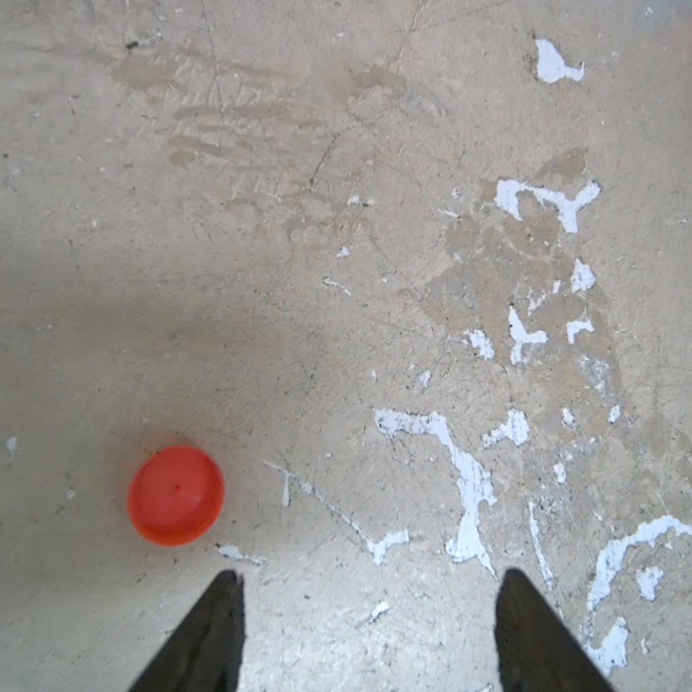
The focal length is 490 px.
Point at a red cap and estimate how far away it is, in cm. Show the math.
Location: (179, 485)
Endpoints: (143, 464), (209, 529)
Apparent size = √((209 − 143)² + (529 − 464)²) = 93 px
True size ≈ 2.6 cm
Distance from the camera = focal length × true size ÷ apparent size = 490 × 2.6 ÷ 93 = 13.7 cm
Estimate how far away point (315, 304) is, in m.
0.175
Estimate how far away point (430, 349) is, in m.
0.190
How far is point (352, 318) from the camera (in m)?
0.179
